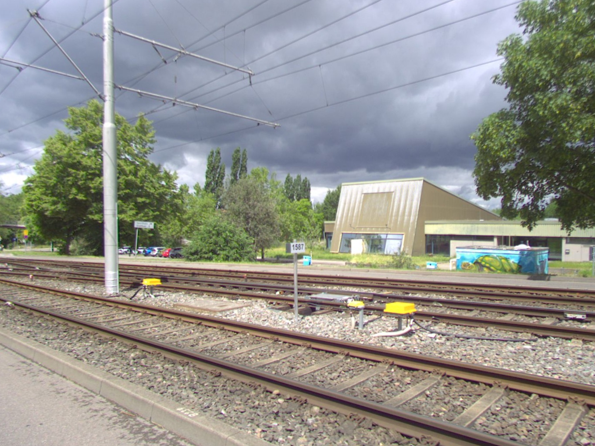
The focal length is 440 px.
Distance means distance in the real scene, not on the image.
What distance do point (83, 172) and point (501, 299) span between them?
130ft

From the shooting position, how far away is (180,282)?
1501 cm

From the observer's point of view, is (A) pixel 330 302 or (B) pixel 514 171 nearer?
(A) pixel 330 302

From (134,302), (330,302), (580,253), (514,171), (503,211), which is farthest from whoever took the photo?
(580,253)

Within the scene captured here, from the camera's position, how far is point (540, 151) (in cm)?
1377

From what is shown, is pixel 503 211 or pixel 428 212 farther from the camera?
pixel 428 212

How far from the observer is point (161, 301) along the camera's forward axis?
10.5 m

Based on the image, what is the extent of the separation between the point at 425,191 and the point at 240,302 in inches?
1989

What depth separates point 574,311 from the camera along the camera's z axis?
7.21 metres

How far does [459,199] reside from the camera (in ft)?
211

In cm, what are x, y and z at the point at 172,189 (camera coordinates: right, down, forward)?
(-1255, -330, 4496)

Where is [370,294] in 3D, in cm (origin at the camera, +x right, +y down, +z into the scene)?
(190, 180, 1124)

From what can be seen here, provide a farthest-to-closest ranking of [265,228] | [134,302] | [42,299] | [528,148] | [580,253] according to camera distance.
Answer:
[580,253], [265,228], [528,148], [42,299], [134,302]

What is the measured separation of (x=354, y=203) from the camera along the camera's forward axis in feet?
204

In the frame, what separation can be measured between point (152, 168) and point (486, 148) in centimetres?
3913

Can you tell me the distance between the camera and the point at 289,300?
9.61m

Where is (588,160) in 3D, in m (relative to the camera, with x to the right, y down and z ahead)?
(11.61, -2.43, 17.10)

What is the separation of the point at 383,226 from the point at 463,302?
5019 cm

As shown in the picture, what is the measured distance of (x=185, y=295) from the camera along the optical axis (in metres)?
11.7

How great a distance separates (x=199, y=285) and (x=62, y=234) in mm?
44895

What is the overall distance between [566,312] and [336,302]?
4.07 metres

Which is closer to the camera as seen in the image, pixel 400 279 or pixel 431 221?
pixel 400 279

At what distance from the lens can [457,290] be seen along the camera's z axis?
446 inches
